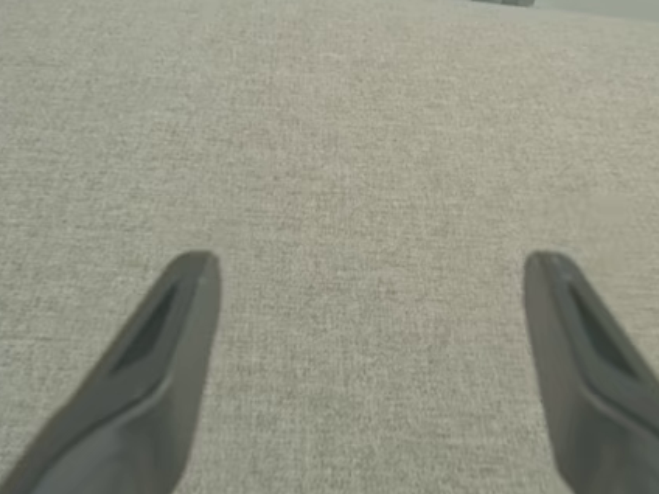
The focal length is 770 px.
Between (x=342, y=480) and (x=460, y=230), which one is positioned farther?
(x=460, y=230)

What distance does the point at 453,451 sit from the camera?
19.0 cm

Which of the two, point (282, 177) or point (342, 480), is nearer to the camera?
point (342, 480)

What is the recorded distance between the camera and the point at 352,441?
0.190 meters

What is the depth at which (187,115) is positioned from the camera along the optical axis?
0.946ft

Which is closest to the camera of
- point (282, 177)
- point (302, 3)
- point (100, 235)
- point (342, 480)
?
point (342, 480)

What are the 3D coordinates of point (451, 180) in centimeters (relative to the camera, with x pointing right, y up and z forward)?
(4.4, 2.4, 27.1)

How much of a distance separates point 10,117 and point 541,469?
0.219 meters

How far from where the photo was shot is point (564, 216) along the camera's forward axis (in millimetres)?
261

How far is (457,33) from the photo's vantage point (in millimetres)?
383

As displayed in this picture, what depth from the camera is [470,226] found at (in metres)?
0.253

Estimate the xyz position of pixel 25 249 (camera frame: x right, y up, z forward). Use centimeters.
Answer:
(-9.0, -0.1, 22.9)

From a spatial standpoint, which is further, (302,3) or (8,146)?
(302,3)

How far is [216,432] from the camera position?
0.619 ft

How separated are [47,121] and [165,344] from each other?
0.215 meters

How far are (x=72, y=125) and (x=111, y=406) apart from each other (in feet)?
0.716

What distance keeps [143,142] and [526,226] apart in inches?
5.41

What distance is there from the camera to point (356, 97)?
311 millimetres

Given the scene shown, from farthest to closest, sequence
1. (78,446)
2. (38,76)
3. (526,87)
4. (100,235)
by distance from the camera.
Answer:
(526,87), (38,76), (100,235), (78,446)

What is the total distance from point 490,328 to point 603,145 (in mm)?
120

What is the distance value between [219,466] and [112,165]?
123mm

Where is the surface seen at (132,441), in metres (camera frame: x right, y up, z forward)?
(-0.020, -0.020, 0.079)

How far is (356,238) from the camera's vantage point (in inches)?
9.58
